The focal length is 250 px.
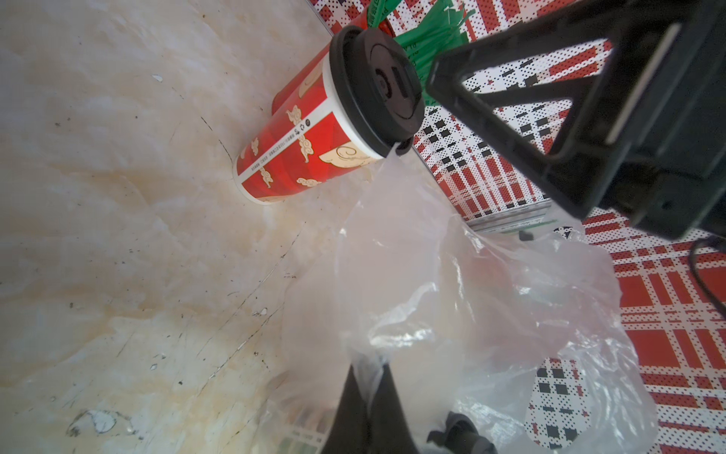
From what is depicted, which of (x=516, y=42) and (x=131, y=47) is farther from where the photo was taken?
(x=131, y=47)

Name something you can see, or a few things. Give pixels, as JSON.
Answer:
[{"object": "open bag", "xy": [451, 294]}]

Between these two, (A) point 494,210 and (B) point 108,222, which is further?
(A) point 494,210

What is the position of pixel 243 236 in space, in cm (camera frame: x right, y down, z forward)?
(-12.3, 1.1, 25.5)

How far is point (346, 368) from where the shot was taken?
0.306m

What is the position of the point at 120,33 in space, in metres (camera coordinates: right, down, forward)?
(-0.207, -0.150, 0.213)

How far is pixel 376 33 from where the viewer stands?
16.7 centimetres

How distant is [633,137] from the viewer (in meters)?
0.069

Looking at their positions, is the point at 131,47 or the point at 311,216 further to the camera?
the point at 311,216

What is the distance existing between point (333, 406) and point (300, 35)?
0.477 m

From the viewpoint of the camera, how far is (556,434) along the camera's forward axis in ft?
1.827

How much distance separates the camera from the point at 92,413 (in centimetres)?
15.6

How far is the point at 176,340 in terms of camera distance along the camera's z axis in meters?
0.195

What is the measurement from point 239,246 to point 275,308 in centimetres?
6.9

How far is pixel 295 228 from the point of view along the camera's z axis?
30.6cm

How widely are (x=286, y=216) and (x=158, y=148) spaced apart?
0.129 metres

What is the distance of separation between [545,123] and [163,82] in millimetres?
711

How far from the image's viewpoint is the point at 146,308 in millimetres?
187
